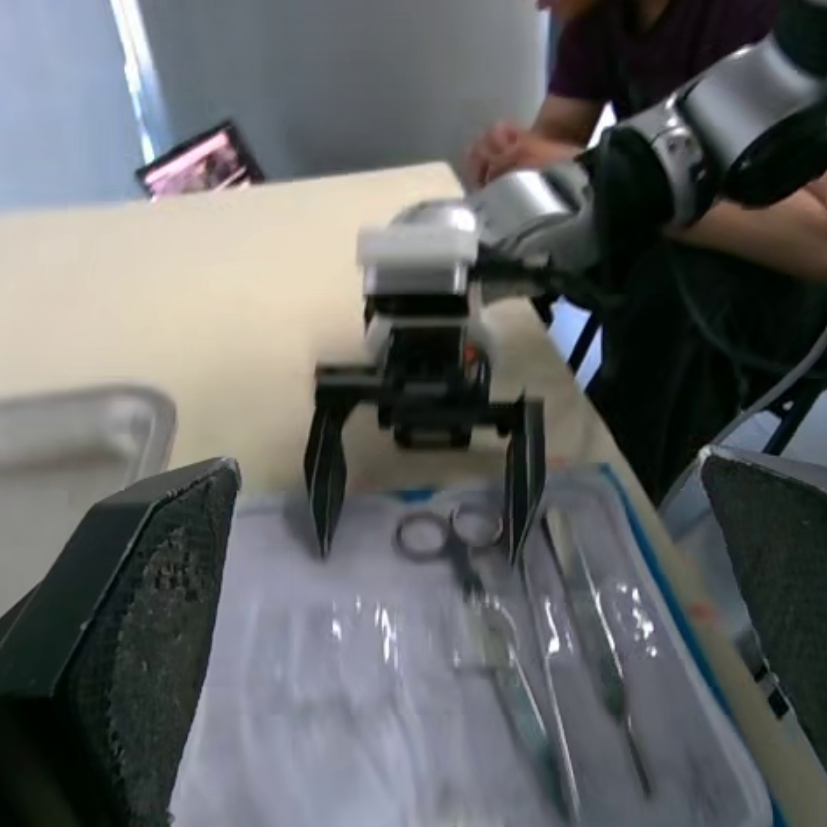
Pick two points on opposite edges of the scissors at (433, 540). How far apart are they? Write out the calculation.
Actual size ≈ 3.4 cm
Edges: (396, 530), (475, 552)
Apparent size = √((475 − 396)² + (552 − 530)²) = 82 px
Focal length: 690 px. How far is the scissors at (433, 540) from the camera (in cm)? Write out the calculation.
Depth = focal length × actual size ÷ apparent size = 690 × 3.4 ÷ 82 = 28.6 cm
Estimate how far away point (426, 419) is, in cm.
29.3
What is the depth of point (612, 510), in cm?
28.3
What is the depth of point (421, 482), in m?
0.31
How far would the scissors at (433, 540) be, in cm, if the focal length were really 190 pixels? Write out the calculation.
Depth = focal length × actual size ÷ apparent size = 190 × 3.4 ÷ 82 = 7.9 cm
